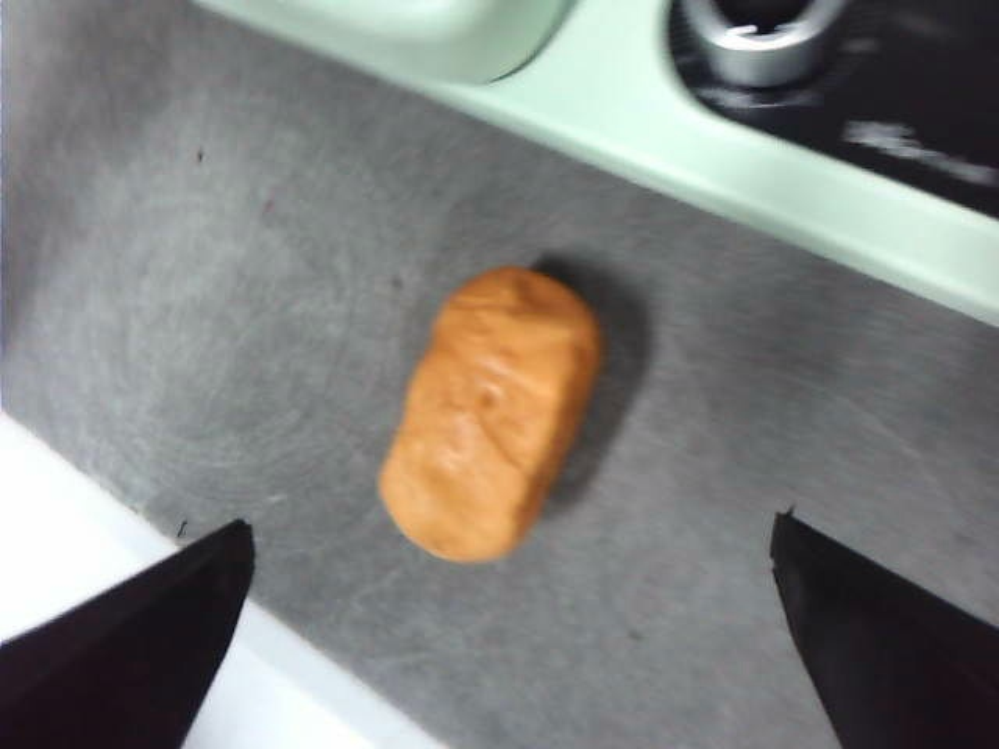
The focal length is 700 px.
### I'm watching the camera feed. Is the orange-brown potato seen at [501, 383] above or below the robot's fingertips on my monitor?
Above.

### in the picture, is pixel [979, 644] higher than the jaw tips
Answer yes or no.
No.

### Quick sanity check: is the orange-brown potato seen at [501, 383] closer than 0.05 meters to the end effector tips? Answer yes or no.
No.

